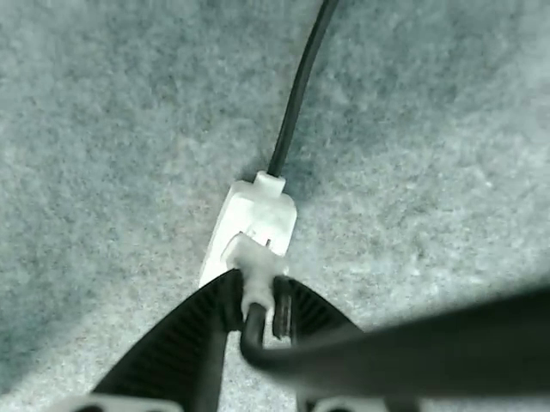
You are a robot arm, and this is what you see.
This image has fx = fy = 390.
closest to cam between the white outlet socket seen at (x=254, y=225) and the small white two-prong plug seen at (x=251, y=276)?
Answer:
The small white two-prong plug
depth of the spot at (x=465, y=277)
I need it in cm. A rough figure will do.
Answer:
19 centimeters
Compute the depth of the spot at (x=21, y=284) in camera coordinates. I need it in cm. A rough figure will do.
Answer:
18 centimeters
